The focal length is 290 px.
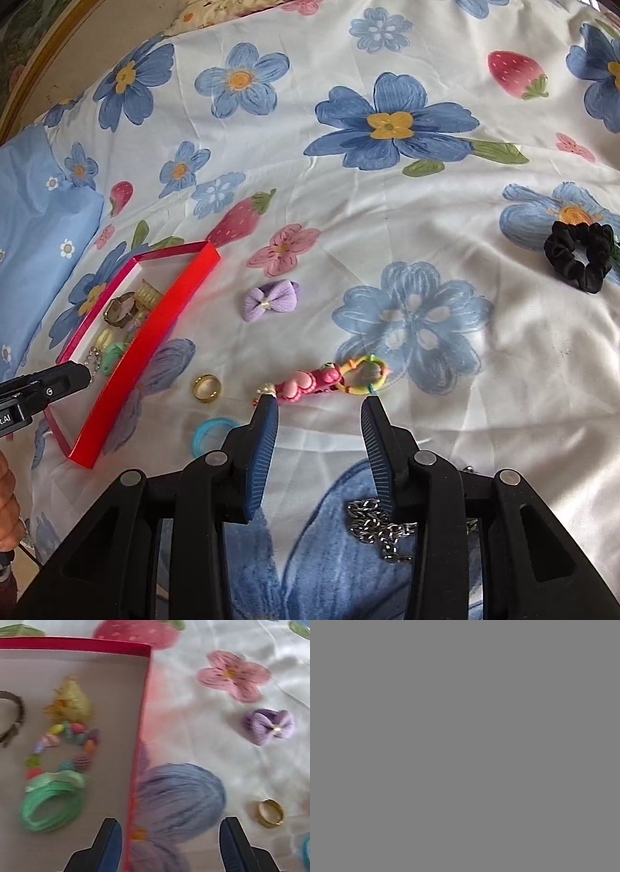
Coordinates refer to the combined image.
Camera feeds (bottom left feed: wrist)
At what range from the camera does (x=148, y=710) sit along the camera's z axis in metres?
0.256

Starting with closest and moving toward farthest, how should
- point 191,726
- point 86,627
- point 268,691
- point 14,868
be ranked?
1. point 14,868
2. point 191,726
3. point 268,691
4. point 86,627

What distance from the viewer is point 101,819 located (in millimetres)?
188

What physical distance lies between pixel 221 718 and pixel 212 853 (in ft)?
0.421

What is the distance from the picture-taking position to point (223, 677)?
0.295 metres

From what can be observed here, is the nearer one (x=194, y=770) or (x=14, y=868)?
(x=14, y=868)

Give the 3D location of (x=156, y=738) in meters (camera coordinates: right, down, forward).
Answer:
(0.001, -0.006, 0.237)

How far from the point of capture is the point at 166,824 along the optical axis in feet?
0.618

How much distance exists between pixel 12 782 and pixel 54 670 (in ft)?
0.425

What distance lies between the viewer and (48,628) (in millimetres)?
332

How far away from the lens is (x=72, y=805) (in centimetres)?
18.7

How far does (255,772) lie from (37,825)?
17.0cm

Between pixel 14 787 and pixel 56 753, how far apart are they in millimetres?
44

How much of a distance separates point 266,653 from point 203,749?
17.8 cm

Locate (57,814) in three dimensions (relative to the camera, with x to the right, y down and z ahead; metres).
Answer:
(-0.066, 0.046, 0.181)

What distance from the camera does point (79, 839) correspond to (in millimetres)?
178

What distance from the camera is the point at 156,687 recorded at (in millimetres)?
276

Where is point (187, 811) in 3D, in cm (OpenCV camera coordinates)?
(2.2, 4.5, 19.6)

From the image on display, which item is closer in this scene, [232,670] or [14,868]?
[14,868]

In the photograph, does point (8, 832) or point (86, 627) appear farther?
point (86, 627)

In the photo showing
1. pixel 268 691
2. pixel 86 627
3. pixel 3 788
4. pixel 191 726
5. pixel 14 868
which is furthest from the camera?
pixel 86 627

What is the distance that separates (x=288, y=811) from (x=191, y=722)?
112 millimetres

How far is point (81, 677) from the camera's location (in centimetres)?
27.3
